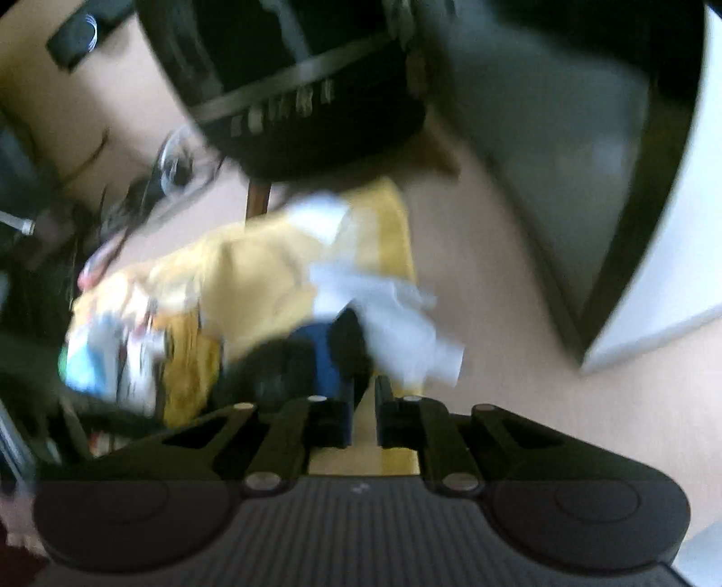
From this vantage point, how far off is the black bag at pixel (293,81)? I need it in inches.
The depth is 7.5 inches.

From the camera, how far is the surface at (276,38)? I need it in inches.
I'd estimate 6.7 inches.

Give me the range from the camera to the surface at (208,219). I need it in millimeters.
Roughly 396 millimeters from the viewpoint.

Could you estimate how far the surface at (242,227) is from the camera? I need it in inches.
I'd say 13.5 inches.

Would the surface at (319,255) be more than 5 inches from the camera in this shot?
yes

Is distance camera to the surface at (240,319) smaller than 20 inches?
yes

